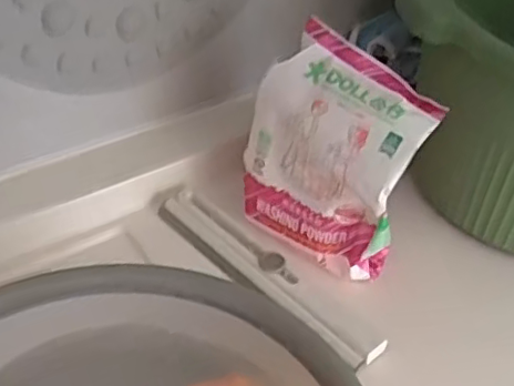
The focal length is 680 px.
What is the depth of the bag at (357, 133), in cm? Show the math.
Edges: (390, 67), (282, 239)
True span ≈ 19.6 cm
Span in pixels = √((390 − 282)² + (239 − 67)²) = 203 px
Distance from the camera = focal length × true span ÷ span in pixels = 680 × 19.6 ÷ 203 = 65.7 cm
